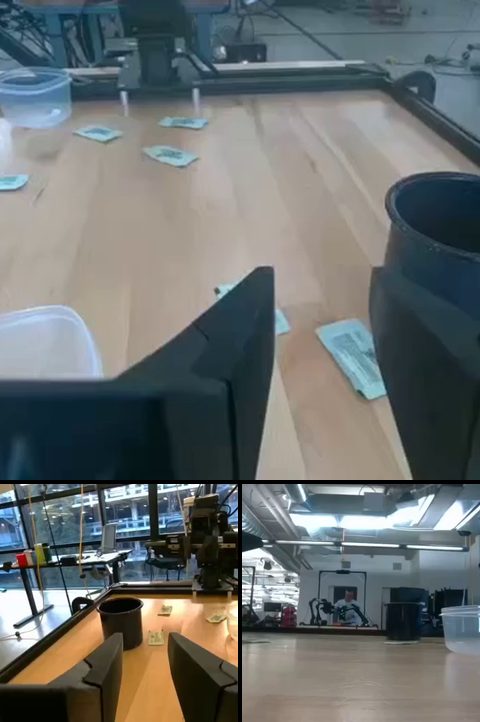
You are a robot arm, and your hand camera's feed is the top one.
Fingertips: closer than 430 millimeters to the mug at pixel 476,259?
Yep

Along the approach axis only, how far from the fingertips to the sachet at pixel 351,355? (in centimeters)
15.5

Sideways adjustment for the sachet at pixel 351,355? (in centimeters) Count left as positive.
-3.6

